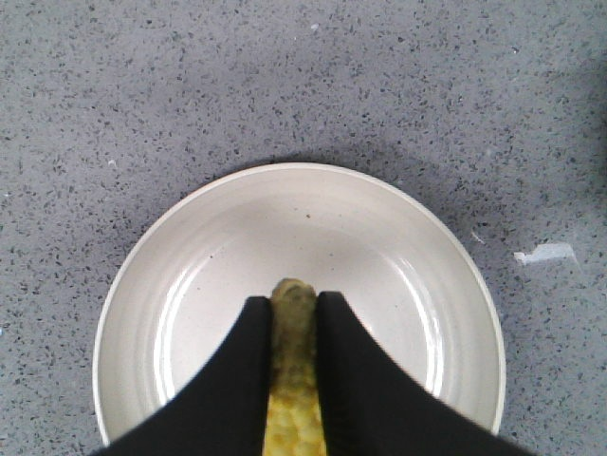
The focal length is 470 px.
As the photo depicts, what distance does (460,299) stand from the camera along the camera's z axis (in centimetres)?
23.7

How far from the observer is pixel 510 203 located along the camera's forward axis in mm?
260

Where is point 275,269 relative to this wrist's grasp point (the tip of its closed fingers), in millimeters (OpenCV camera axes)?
(-9, 2, 131)

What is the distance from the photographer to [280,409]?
122 millimetres

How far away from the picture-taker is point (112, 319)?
231mm

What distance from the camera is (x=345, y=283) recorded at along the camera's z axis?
0.252 meters

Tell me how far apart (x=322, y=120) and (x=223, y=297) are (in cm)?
11.2

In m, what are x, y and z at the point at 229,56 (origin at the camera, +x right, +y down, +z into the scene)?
(-0.036, -0.087, 0.266)

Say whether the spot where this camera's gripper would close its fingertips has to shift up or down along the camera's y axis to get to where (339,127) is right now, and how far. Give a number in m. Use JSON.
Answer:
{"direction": "up", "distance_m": 0.076}

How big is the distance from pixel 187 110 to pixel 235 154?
3.7 cm

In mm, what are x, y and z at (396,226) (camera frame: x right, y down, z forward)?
(54, 9, 242)

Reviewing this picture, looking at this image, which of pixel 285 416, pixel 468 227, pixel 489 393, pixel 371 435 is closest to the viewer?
pixel 371 435

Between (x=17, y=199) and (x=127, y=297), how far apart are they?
9.1 centimetres

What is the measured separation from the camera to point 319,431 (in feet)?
0.409

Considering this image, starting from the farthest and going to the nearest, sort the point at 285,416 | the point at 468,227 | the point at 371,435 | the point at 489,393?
the point at 468,227
the point at 489,393
the point at 285,416
the point at 371,435

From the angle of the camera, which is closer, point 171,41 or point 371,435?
point 371,435

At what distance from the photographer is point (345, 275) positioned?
0.252 meters

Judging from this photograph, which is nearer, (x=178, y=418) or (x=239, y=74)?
(x=178, y=418)

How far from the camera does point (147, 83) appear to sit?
26.6 centimetres

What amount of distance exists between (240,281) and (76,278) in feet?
0.300

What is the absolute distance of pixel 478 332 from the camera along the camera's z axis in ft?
0.767

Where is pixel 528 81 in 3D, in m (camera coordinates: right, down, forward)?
(0.133, -0.072, 0.264)

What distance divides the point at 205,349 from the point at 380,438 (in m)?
0.204

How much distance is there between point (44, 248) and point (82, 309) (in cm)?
4.0

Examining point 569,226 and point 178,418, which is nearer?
point 178,418

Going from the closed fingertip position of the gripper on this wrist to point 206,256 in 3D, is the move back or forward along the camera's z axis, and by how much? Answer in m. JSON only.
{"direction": "forward", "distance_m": 0.127}

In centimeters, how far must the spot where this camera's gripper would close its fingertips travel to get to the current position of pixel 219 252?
13.4
